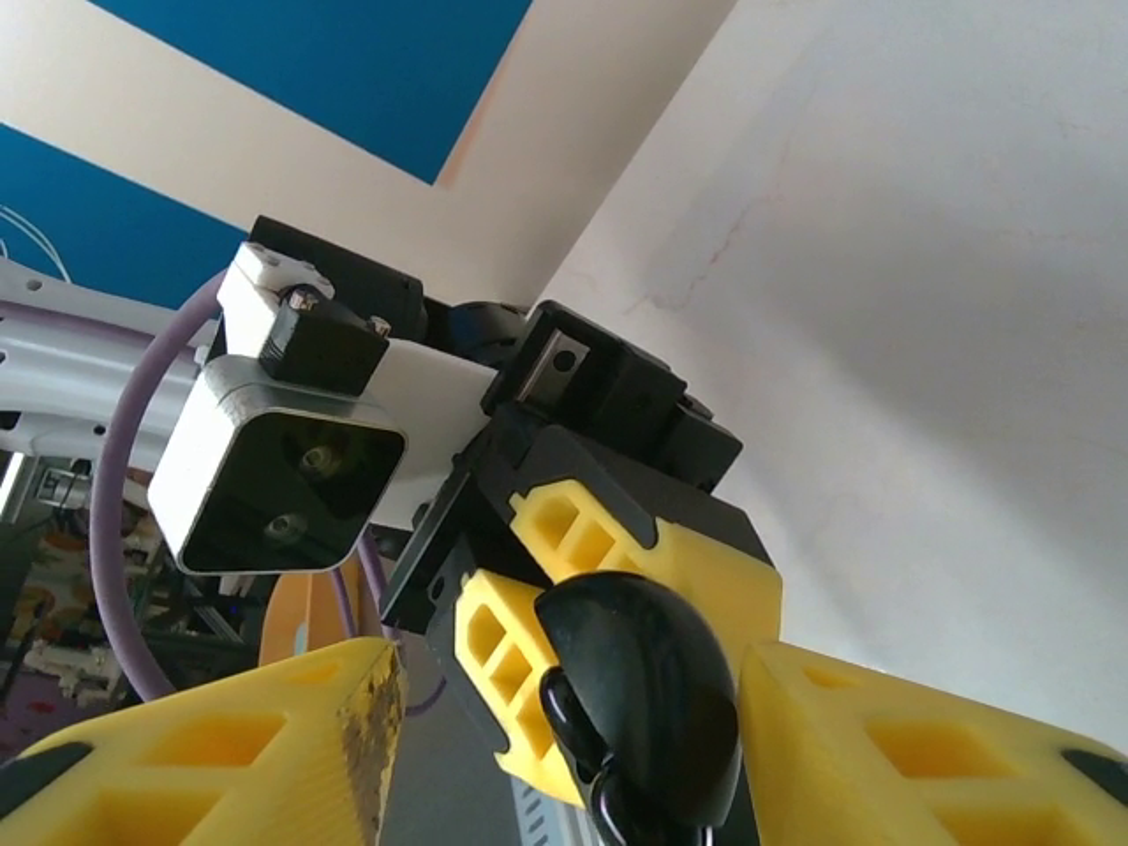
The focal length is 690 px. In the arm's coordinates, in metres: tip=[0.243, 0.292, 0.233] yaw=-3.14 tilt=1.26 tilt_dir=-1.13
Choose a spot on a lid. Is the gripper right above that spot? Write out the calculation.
Lid: at (653, 707)
Going straight down, the gripper lands at: (609, 679)
Error right in the image ~ 0.006 m
Error up in the image ~ -0.005 m
Image right, in the arm's axes = (cos(yaw), sin(yaw)) = (cos(-3.14), sin(-3.14)) = (-1.000, -0.002)
Image up, in the arm's axes = (-sin(yaw), cos(yaw)) = (0.002, -1.000)
Move = error right * image right + error up * image up = 0.006 * (-1.000, -0.002) + (-0.005) * (0.002, -1.000) = (-0.006, 0.005) m
Goal = tip + move = (0.243, 0.292) + (-0.006, 0.005) = (0.237, 0.297) m
Length of the move = sqrt((-0.006)**2 + 0.005**2) = 0.008 m
Lined up (within 0.02 m)? 0.008 < 0.02, so yes
